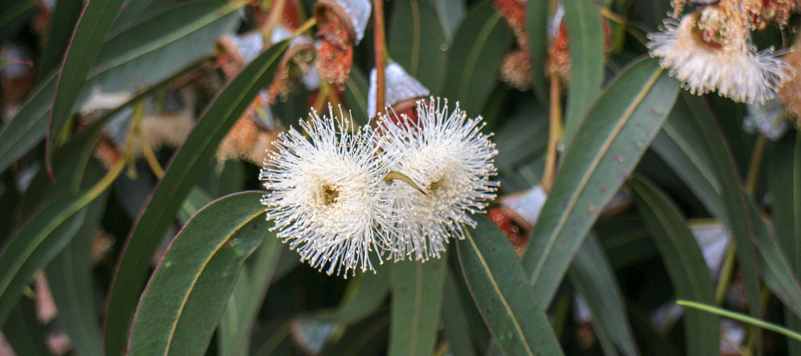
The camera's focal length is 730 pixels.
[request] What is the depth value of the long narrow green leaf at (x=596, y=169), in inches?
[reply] It's 8.0 in away.
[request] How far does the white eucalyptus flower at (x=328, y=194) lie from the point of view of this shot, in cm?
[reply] About 18.8 cm from the camera.
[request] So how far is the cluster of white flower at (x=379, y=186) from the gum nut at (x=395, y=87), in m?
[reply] My estimate is 0.036 m.
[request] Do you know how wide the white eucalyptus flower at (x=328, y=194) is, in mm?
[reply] roughly 42 mm
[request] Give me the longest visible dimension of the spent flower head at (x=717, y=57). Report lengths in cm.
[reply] 4.0 cm end to end.
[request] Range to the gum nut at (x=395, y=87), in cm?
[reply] 20.4 cm from the camera.
